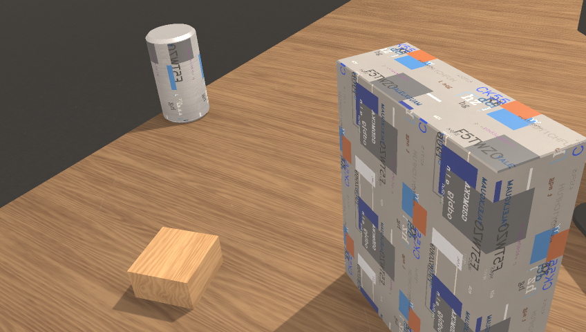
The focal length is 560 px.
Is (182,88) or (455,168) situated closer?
(455,168)

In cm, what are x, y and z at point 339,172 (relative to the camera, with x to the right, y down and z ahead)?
(5.4, 0.8, 65.0)

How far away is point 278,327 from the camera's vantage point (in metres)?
0.466

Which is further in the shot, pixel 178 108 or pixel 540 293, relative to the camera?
pixel 178 108

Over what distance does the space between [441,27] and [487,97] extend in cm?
72.6

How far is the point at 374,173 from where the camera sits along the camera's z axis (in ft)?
1.302

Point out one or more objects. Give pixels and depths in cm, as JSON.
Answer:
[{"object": "block", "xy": [176, 267], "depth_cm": 49.0}, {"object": "can", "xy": [178, 72], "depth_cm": 74.0}]

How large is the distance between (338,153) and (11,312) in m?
0.385

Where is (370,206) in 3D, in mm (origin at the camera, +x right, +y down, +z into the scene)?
(58, 30, 419)

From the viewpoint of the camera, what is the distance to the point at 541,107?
29.06 inches

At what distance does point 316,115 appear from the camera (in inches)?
30.32

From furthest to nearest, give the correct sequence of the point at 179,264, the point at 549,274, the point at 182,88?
the point at 182,88
the point at 179,264
the point at 549,274

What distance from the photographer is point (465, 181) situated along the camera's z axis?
0.297 meters

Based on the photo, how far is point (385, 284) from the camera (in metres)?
0.435

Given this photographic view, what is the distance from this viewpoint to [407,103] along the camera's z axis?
13.26 inches

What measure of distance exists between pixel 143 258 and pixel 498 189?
0.335m

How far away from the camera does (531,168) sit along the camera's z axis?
0.279 meters

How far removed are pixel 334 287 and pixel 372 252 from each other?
0.075m
